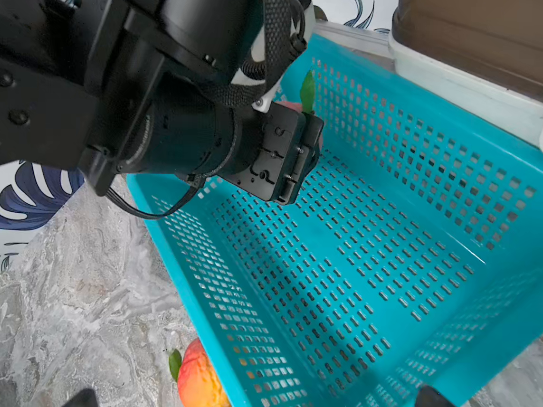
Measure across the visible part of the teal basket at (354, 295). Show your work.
Physical size: about 26.4 cm
Opposite edges: (232, 404), (486, 122)
Size in the image = sqrt((486 - 232)^2 + (404 - 122)^2) = 380 px
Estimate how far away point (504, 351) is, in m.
0.178
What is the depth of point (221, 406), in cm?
27.5
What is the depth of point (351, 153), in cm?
38.4
